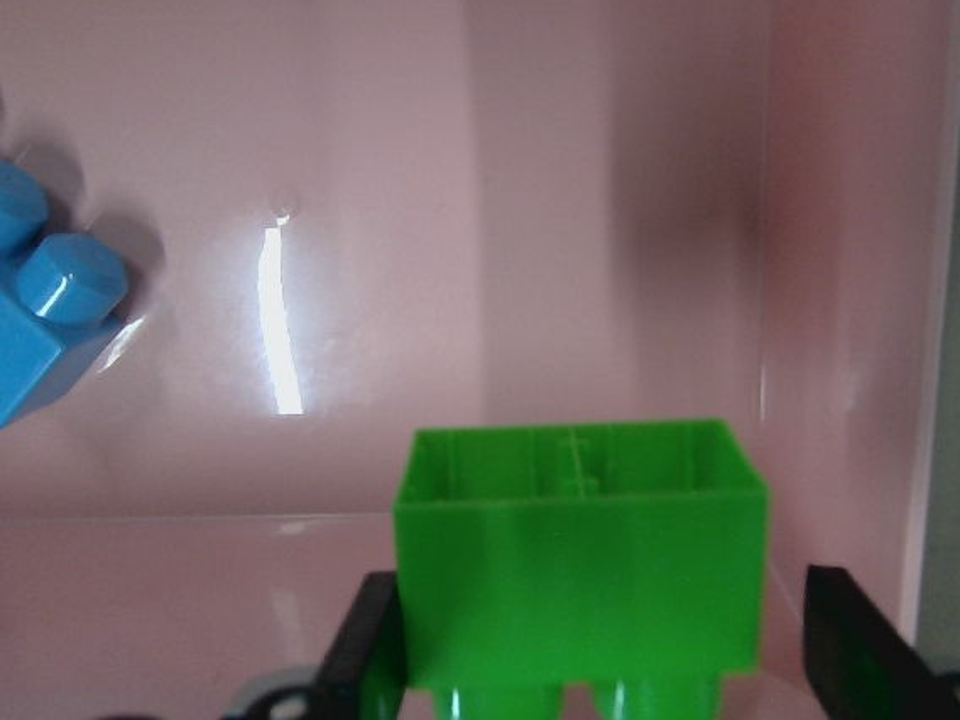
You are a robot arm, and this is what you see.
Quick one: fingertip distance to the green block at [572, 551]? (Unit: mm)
28 millimetres
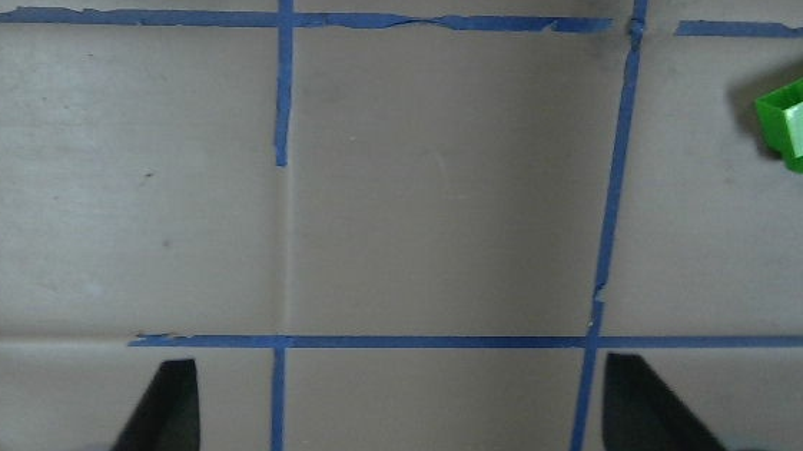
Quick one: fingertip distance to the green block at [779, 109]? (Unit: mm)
401 millimetres
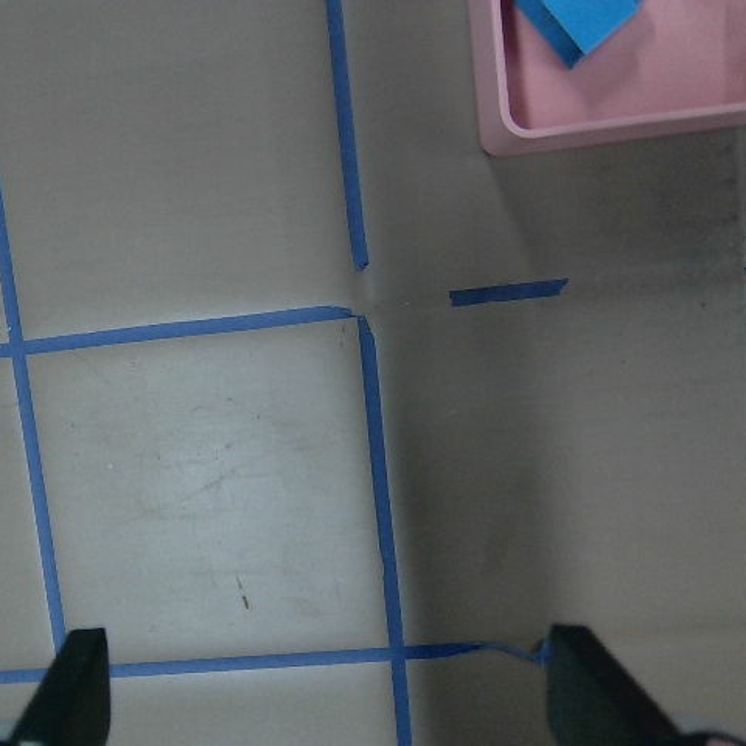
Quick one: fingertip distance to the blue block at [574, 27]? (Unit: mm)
390 millimetres
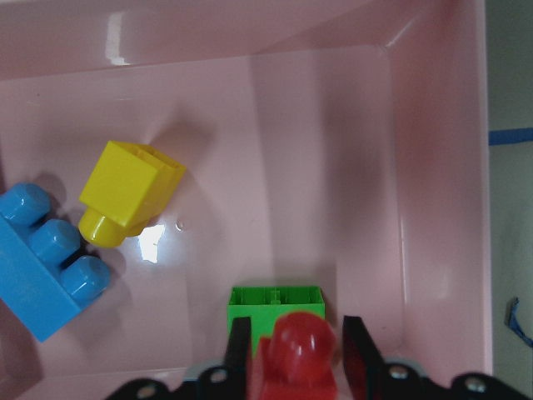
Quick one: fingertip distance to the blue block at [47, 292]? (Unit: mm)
179 millimetres
